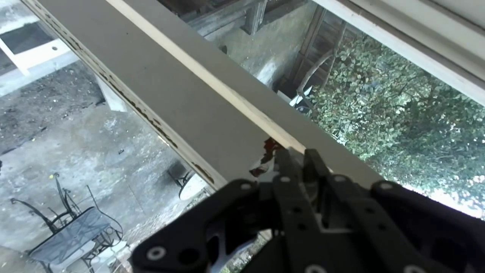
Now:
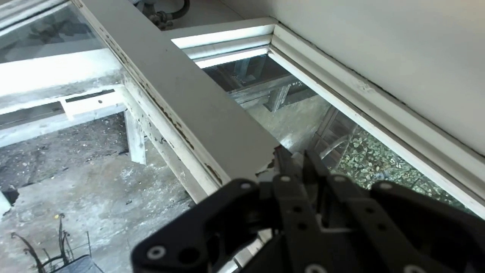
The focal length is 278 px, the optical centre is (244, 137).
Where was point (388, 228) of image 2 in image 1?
on the gripper
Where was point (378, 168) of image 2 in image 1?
[367, 79]
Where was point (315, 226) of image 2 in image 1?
on the gripper
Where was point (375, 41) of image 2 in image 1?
out of view
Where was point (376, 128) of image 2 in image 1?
[379, 27]
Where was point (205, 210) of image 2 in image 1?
on the gripper
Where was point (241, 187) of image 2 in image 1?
on the gripper
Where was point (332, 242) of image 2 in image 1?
on the gripper
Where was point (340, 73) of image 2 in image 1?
out of view
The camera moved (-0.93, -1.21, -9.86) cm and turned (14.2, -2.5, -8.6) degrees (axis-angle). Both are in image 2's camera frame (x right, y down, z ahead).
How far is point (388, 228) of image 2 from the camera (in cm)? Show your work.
Match in image 1: it moves with the camera, so can't triangulate
Estimated depth ≈ 8.8 cm
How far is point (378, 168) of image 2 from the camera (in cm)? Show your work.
Match in image 1: (367, 79)
Lens distortion: small
Corrected for the turn = (367, 79) rotated by (-14.2, 2.5, 8.6) degrees = (382, 168)
Parallax in x = 382 - 378 = 4 px, too small to triangulate
Estimated depth ≈ 235.4 cm
